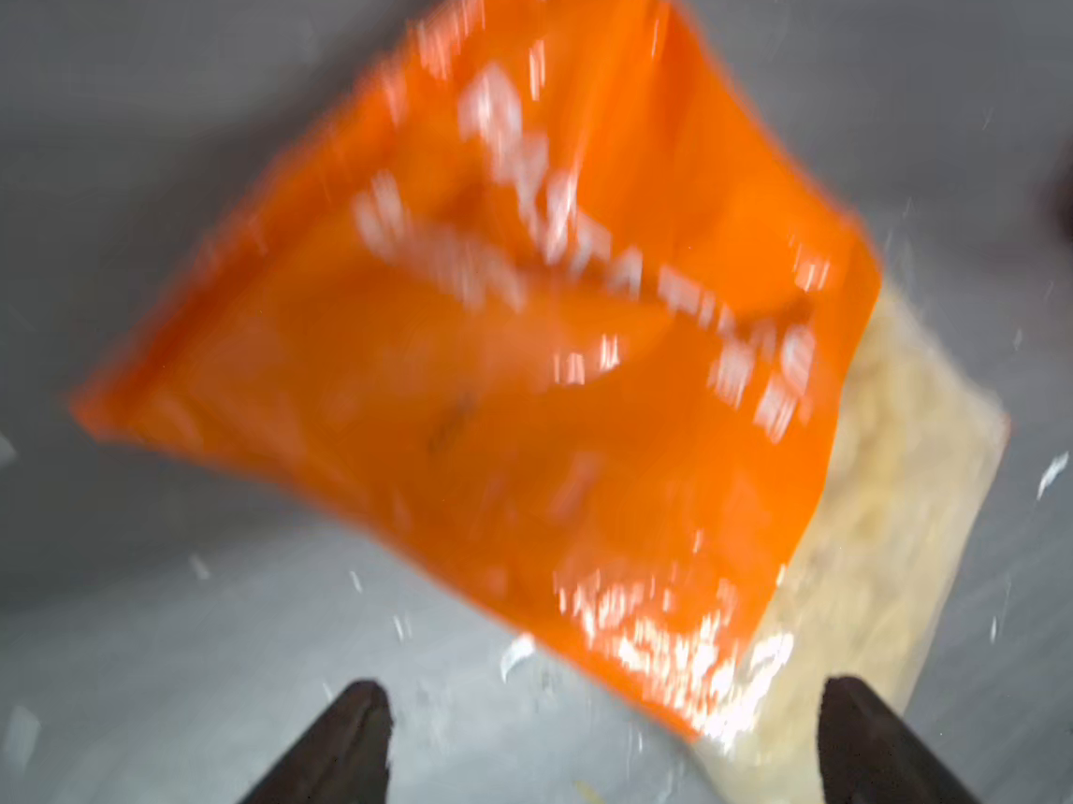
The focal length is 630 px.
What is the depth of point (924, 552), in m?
0.206
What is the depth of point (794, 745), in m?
0.187
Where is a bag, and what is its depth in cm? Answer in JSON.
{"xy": [530, 320], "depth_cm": 15.3}
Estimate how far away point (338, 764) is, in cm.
7.4
